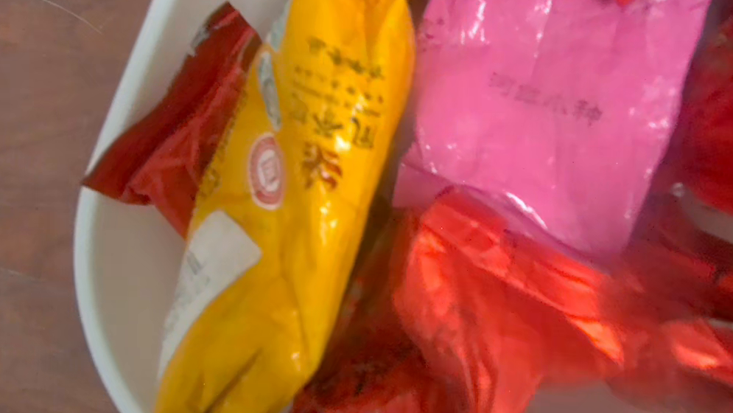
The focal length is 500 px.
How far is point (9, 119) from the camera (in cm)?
23.0
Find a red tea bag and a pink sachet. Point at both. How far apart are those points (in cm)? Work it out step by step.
Red tea bag: at (152, 166), depth: about 12.1 cm
Pink sachet: at (549, 71), depth: about 11.2 cm
Gap in the image plane: about 9.7 cm
Depth gap = 12.1 - 11.2 = 0.9 cm
Straight-line distance = sqrt(gap in the image plane^2 + depth gap^2) = sqrt(9.7^2 + 0.9^2) = 9.7 cm
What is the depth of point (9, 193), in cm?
23.2
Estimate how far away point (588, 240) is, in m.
0.11
